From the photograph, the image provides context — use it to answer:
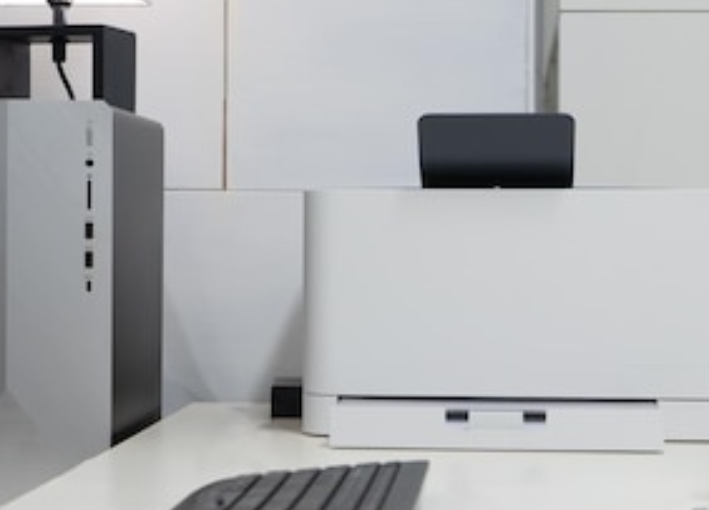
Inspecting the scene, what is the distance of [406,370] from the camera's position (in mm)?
1297

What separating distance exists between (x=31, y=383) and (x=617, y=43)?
31.7 inches

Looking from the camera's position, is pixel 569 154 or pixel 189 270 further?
pixel 189 270

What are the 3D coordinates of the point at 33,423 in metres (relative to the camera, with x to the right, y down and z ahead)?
(-0.31, 0.16, 1.35)

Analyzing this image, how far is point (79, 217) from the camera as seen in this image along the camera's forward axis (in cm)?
134

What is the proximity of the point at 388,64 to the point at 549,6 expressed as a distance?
1.06 m

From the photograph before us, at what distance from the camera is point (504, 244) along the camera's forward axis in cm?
129

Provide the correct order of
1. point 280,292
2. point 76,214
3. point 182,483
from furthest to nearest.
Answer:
point 280,292 → point 76,214 → point 182,483

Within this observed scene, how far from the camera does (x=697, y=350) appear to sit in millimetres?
1291

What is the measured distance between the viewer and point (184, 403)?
5.71ft

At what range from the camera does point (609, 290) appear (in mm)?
1289

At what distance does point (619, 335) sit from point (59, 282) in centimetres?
53

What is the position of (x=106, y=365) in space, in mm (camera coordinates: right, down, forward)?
(-237, 106, 1342)

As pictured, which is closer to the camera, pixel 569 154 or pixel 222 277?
pixel 569 154

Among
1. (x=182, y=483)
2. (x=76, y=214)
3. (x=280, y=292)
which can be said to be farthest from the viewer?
(x=280, y=292)

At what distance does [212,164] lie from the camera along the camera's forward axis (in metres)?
1.73

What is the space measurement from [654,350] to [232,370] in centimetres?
62

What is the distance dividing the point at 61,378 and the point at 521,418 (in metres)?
0.44

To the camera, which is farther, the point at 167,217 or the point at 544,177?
the point at 167,217

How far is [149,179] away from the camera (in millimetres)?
1496

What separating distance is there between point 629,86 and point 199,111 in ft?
1.74

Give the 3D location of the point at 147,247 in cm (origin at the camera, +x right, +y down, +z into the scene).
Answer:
(-22, -1, 149)

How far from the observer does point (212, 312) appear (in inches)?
68.3
